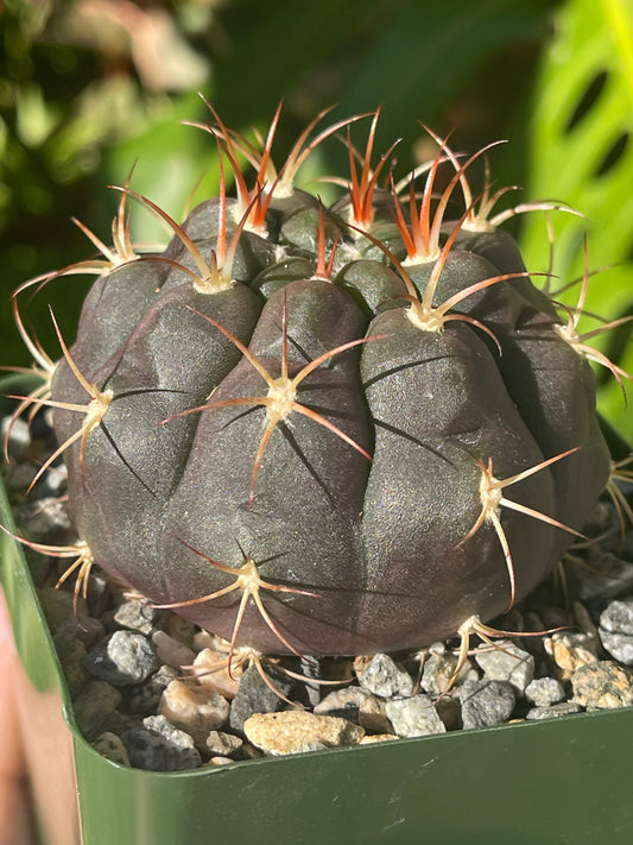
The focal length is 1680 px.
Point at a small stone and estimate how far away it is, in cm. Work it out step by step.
Location: (299, 731)
Edges: (245, 731), (364, 732)
Apparent span = sqrt((364 - 245)^2 + (732 - 731)^2) = 119 px
Physical span ≈ 1.4 cm
Distance = focal length * physical span / apparent span = 1680 * 1.4 / 119 = 19.8 cm
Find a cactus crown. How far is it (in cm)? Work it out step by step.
Location: (324, 408)
Edges: (39, 370), (600, 436)
Apparent span = sqrt((600 - 39)^2 + (436 - 370)^2) = 565 px
Physical span ≈ 6.6 cm
Distance = focal length * physical span / apparent span = 1680 * 6.6 / 565 = 19.6 cm
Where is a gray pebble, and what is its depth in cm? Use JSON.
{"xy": [160, 746], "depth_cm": 19.5}
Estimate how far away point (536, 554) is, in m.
0.203
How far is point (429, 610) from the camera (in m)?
0.197
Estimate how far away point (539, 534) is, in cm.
20.2
